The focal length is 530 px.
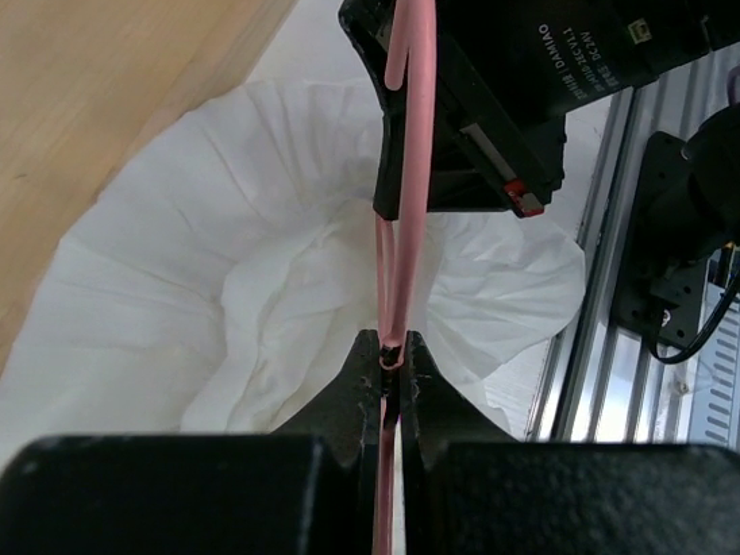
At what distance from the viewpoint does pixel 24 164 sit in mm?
377

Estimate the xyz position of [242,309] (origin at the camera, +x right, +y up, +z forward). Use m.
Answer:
(-0.076, -0.020, 0.322)

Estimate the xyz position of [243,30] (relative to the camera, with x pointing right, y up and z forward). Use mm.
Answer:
(-96, 188, 406)

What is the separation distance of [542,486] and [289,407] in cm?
29.0

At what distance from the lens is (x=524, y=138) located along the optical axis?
0.582 feet

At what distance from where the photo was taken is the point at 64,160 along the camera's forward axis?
383 mm

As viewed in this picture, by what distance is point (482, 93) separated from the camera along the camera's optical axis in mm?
168

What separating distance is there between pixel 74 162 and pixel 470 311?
297mm

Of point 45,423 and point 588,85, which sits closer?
point 588,85

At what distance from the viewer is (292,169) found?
397 millimetres

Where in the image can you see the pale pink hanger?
(405, 223)

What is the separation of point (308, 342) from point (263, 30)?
26.7cm

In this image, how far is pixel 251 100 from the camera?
1.336ft

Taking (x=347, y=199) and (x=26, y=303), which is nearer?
(x=26, y=303)

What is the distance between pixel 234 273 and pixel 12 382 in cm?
13.3

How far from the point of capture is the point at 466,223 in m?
0.350

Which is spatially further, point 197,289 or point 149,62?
point 149,62

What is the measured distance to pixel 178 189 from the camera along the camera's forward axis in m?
0.344
